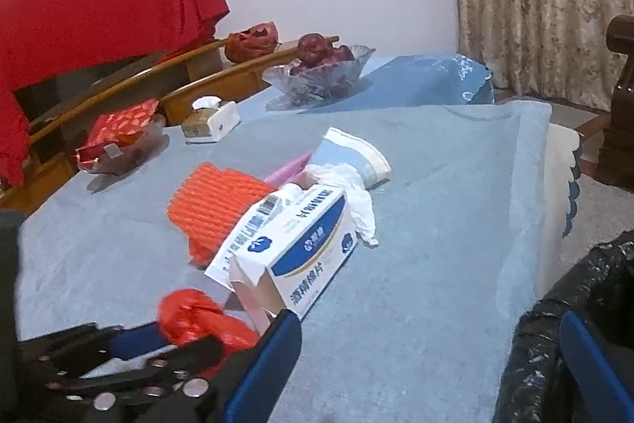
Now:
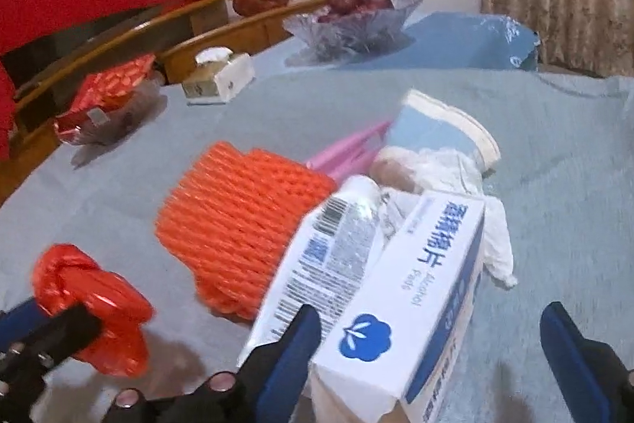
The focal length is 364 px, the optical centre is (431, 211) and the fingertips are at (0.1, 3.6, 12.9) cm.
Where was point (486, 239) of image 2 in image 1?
[356, 215]
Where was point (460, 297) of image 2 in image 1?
[321, 238]
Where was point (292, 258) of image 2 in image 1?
[241, 225]
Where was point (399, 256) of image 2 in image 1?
[287, 214]
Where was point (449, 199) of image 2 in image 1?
[325, 188]
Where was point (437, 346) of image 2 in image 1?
[298, 255]
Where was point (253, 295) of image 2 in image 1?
[218, 244]
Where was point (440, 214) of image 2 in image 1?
[316, 195]
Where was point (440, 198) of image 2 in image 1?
[320, 188]
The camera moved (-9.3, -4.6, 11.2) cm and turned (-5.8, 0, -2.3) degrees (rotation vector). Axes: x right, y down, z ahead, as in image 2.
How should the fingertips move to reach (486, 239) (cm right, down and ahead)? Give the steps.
In image 1: (356, 215)
Lens distortion: small
Without the rotation = (356, 215) rotated by (5.8, 0, 2.3) degrees = (356, 175)
Disparity in x = 356 - 486 = -130 px
Pixels from centre = 356 - 431 = -75 px
Depth = (focal length × move right - pixels from centre × move ahead) / disparity = (364 × (-9.3) - (-75) × 11.2) / (-130) = (-3385.2 - (-840)) / (-130) = -2545.2 / (-130) = 19.6 cm
Right of the camera = (x - centre x) × depth / focal length = (486 - 431) × 19.6 / 364 = 3.0 cm
Down from the camera = (y - centre y) × depth / focal length = (239 - 211) × 19.6 / 364 = 1.5 cm
Offset = (right, down, depth) - fingertips = (3.0, 1.5, 19.6) - (0.1, 3.6, 12.9) = (2.9, -2.1, 6.7) cm
Is that point where the fingertips would close? no
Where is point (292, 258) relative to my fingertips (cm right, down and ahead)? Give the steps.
In image 1: (241, 225)
Lens distortion: significant, but it mostly cancels in the depth
Without the rotation = (241, 225) rotated by (5.8, 0, 2.3) degrees = (241, 180)
Disparity in y = 180 - 258 = -78 px
Pixels from centre = 180 - 211 = -31 px
Depth = (focal length × move down - pixels from centre × move ahead) / disparity = (364 × (-4.6) - (-31) × 11.2) / (-78) = (-1674.4 - (-347.2)) / (-78) = -1327.2 / (-78) = 17.0 cm
Right of the camera ≈ -6.8 cm
Down from the camera ≈ 2.3 cm
Offset = (right, down, depth) - fingertips = (-6.8, 2.3, 17.0) - (0.1, 3.6, 12.9) = (-6.9, -1.3, 4.1) cm
Is that point where the fingertips would close? no
